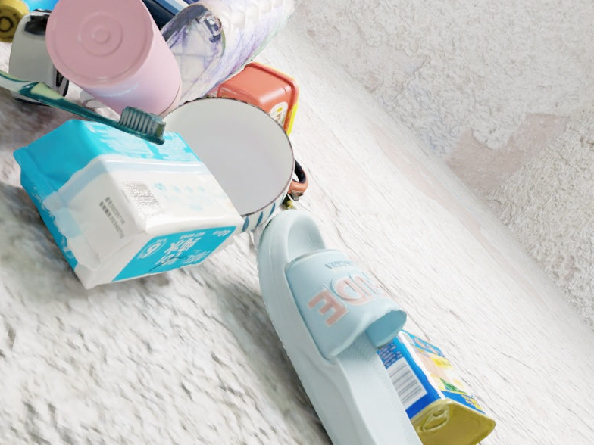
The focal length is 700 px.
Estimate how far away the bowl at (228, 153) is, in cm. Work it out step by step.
Edge pixels: (190, 101), (274, 213)
Actual size ~ 11.3 cm
Size in pixels = sqrt((274 - 190)**2 + (213 - 101)**2) = 140 px
Distance = focal length * actual size / size in pixels = 700 * 11.3 / 140 = 56.5 cm
